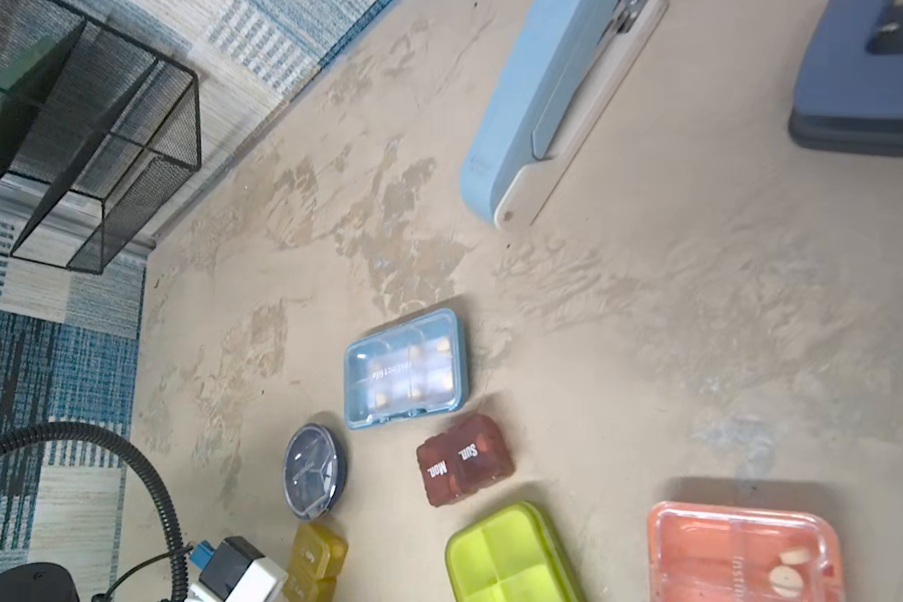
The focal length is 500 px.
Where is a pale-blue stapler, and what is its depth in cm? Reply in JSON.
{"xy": [594, 14], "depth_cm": 26.9}
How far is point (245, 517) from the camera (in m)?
0.508
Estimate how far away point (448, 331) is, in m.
0.345
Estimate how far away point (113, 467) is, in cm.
79.8
